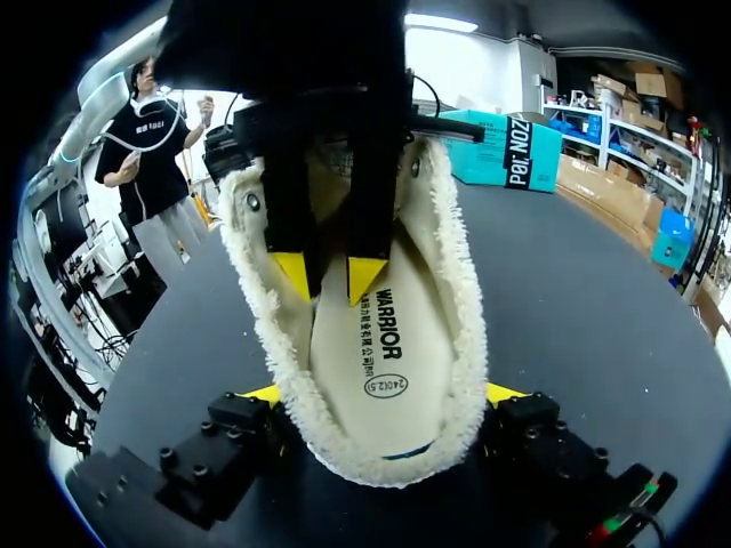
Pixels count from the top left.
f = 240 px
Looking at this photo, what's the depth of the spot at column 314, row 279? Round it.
13 cm

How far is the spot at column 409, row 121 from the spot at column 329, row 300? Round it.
10 cm

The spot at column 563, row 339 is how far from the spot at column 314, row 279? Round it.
16 cm

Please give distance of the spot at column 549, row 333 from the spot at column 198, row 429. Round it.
22 cm

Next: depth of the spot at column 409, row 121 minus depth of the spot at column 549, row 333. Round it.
-5 cm

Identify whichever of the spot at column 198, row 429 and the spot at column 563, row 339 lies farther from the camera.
The spot at column 563, row 339

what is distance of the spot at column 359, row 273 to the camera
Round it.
12 cm

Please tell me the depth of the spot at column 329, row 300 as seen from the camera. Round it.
13 cm

